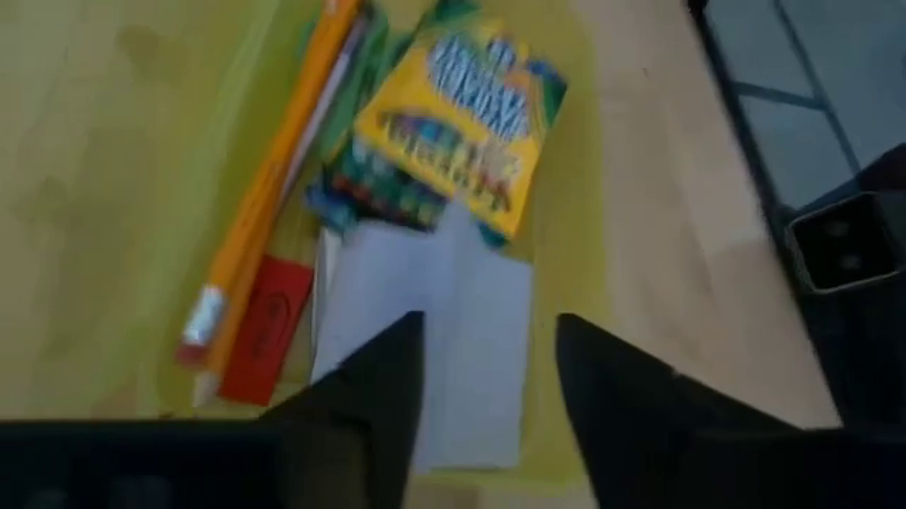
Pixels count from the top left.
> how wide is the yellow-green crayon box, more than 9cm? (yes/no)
no
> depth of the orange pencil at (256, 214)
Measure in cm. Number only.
14.3
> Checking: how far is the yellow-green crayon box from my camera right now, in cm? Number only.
17.6
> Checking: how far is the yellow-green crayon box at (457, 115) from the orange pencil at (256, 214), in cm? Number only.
8.2
